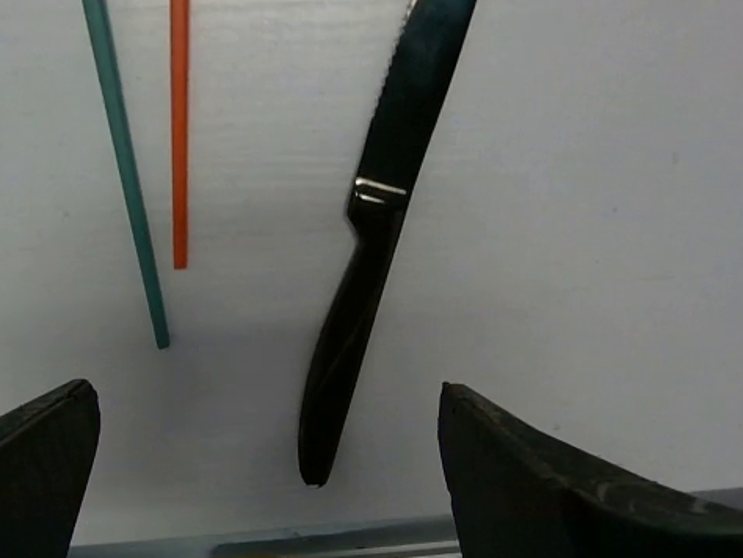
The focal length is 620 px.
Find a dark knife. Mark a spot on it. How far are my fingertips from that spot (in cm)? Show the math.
Where the fingertips would meet: pixel (265, 396), depth ≈ 14.9 cm
Dark knife: pixel (422, 63), depth ≈ 18.1 cm
Ahead = object depth - fingertip depth = 18.1 - 14.9 = 3.2 cm
Right of the fingertips ≈ 4.5 cm
Down from the fingertips ≈ -9.5 cm
Straight-line distance = sqrt(ahead^2 + right^2 + down^2) = sqrt(3.2^2 + 4.5^2 + (-9.5)^2) = 11.0 cm
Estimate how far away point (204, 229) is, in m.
0.200
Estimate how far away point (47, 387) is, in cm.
21.9
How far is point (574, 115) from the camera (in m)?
0.191
